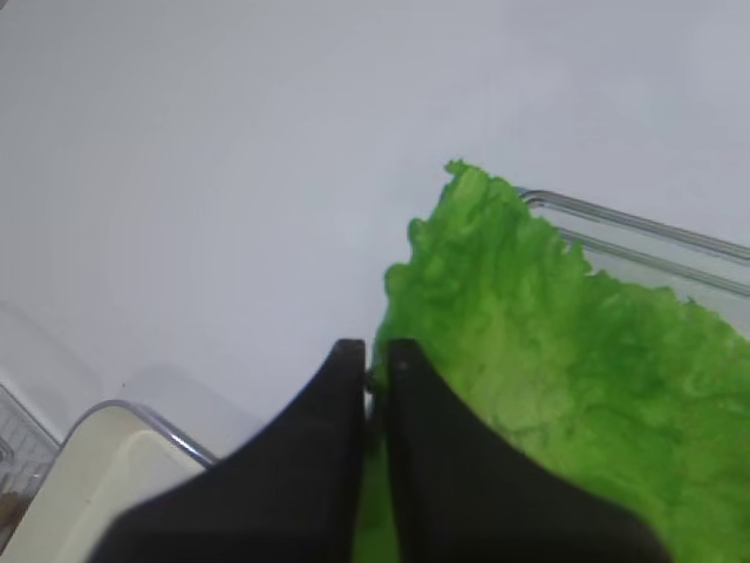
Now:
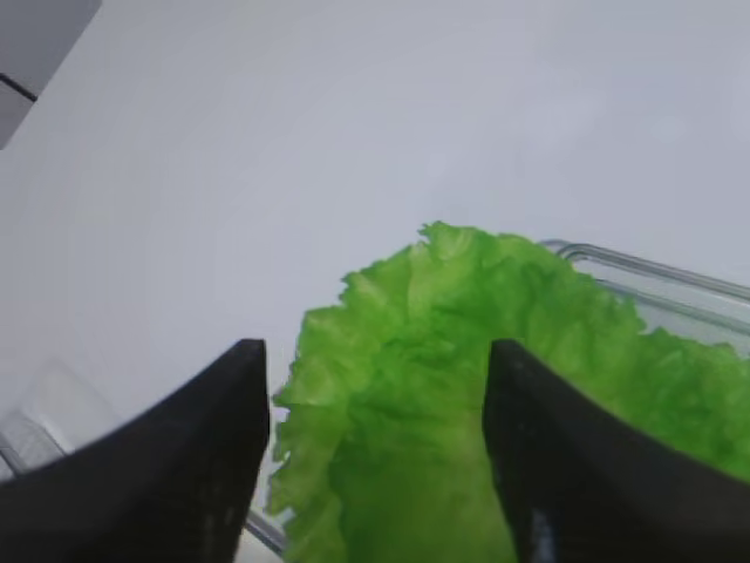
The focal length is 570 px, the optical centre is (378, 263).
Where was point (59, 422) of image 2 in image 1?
[14, 370]
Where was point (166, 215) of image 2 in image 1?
[123, 162]
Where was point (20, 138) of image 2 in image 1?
out of view
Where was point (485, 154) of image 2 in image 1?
[450, 107]
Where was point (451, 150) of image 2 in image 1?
[417, 102]
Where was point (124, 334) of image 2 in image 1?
[81, 283]
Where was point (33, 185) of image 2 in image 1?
out of view
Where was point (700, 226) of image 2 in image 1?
[650, 181]
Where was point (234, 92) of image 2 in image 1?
[194, 35]
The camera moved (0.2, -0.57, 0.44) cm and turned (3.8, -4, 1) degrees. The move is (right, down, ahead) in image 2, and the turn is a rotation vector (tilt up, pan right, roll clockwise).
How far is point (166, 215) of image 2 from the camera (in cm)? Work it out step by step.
In image 1: (123, 162)
Lens distortion: small
Without the rotation = (123, 162) rotated by (-3.8, 4, -1) degrees = (170, 207)
Parallax in y = 207 − 215 = -8 px, too small to triangulate
Estimated depth ≈ 41.1 cm
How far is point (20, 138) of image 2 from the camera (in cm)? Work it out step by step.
In image 1: out of view, so can't triangulate
Estimated depth ≈ 59.7 cm
